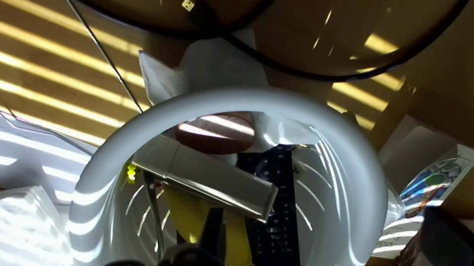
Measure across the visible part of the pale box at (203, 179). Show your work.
Physical size ≈ 3.7 cm
Edge pixels: (196, 195), (214, 157)
Size in pixels = sqrt((214 - 196)^2 + (195 - 157)^2) = 42 px
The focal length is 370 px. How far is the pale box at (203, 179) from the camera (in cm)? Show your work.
Distance = focal length * physical size / size in pixels = 370 * 3.7 / 42 = 32.6 cm
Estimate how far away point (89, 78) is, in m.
0.373
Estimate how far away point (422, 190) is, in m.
0.489
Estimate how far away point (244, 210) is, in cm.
31.9
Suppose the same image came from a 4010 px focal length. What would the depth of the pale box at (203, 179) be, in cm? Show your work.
Distance = focal length * physical size / size in pixels = 4010 * 3.7 / 42 = 353.3 cm
